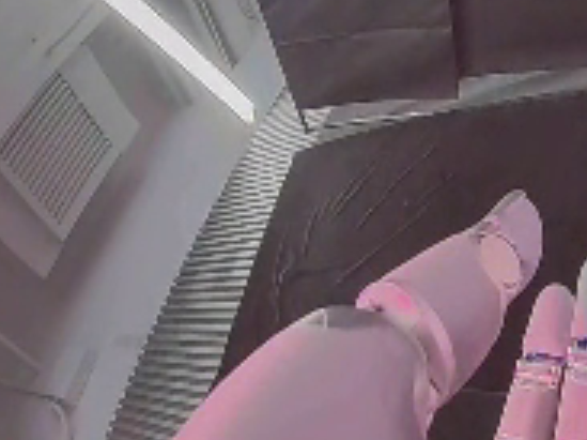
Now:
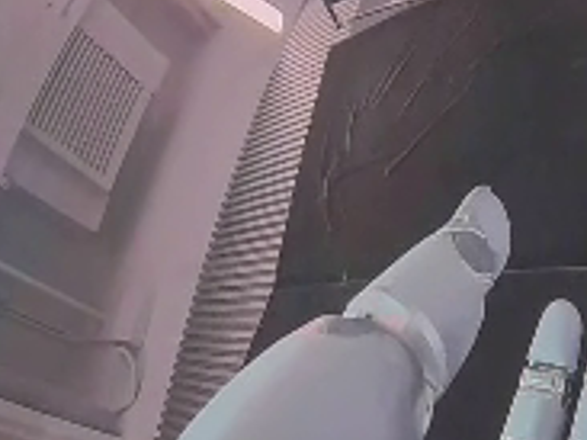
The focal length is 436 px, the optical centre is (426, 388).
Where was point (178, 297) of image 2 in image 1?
[119, 365]
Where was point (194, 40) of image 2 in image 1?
[166, 111]
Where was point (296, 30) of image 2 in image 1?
[265, 126]
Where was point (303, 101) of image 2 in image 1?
[264, 195]
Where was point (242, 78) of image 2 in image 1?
[206, 161]
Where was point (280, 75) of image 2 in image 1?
[245, 166]
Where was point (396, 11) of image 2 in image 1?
[361, 129]
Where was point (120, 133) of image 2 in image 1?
[82, 186]
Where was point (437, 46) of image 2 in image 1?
[395, 169]
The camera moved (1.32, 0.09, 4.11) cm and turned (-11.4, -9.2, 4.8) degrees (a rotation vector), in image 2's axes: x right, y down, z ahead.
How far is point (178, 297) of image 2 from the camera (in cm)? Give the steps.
In image 1: (119, 365)
Lens distortion: too large to triangulate
Depth: about 139.1 cm
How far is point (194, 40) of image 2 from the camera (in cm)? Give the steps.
In image 1: (166, 111)
Lens distortion: too large to triangulate
Depth: about 173.5 cm
